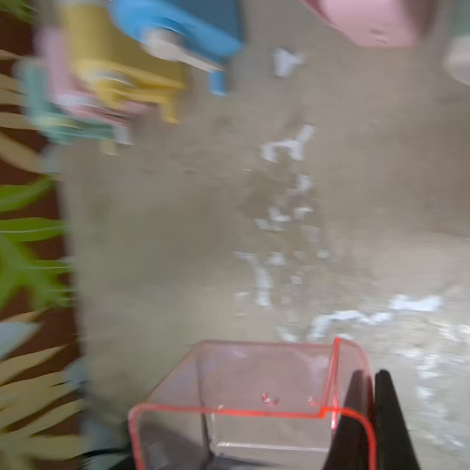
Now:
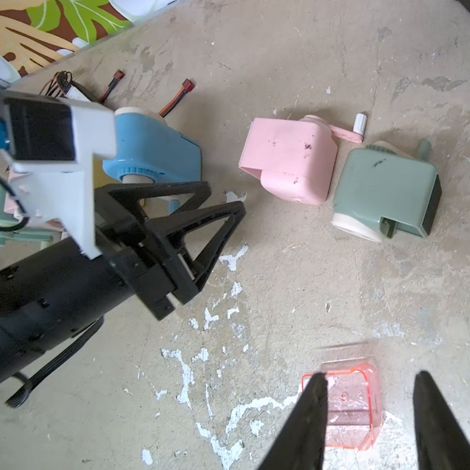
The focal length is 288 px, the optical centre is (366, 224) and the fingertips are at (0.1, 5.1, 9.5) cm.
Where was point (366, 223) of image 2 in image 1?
out of view
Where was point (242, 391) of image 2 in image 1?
[323, 301]
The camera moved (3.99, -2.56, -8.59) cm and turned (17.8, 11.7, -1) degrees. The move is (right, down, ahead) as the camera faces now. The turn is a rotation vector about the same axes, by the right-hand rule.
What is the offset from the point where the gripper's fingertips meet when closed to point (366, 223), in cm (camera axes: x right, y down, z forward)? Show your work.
Match in image 1: out of view, so can't triangulate
Estimated depth ≈ 23.1 cm
Right of the camera = (x - centre x) * depth / focal length = (366 - 366) * 23.1 / 288 = 0.0 cm
Down from the camera = (y - centre y) * depth / focal length = (223 - 224) * 23.1 / 288 = -0.1 cm
Offset = (right, down, depth) - fingertips = (0.0, -0.1, 23.1) - (0.1, 5.1, 9.5) = (-0.1, -5.2, 13.6) cm
Between the fingers? no
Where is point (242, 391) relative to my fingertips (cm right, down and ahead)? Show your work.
Match in image 1: (323, 301)
Lens distortion: small, but non-square pixels can throw off triangulation
Estimated depth ≈ 29.1 cm
Right of the camera ≈ -12.6 cm
Down from the camera ≈ 15.7 cm
Offset = (right, down, depth) - fingertips = (-12.6, 15.7, 29.1) - (0.1, 5.1, 9.5) = (-12.7, 10.6, 19.6) cm
Between the fingers? no
